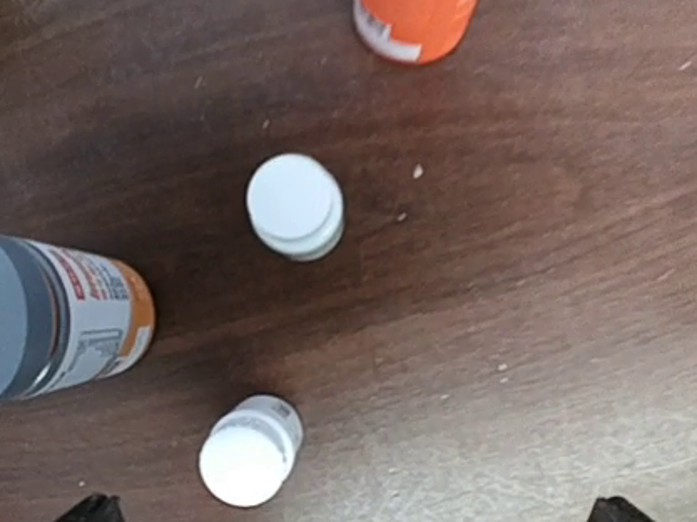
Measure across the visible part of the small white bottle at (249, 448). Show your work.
True size ≈ 3.1 cm
Edge pixels: (215, 423), (288, 477)
Apparent size = √((288 − 215)² + (477 − 423)²) = 91 px
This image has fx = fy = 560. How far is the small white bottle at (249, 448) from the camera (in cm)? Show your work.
Distance = focal length × true size / apparent size = 560 × 3.1 / 91 = 19.1 cm
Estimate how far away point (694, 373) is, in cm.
23.7
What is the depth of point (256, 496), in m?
0.177
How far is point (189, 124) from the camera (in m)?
0.249
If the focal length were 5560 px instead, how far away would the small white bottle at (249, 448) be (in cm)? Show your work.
Distance = focal length × true size / apparent size = 5560 × 3.1 / 91 = 189.4 cm
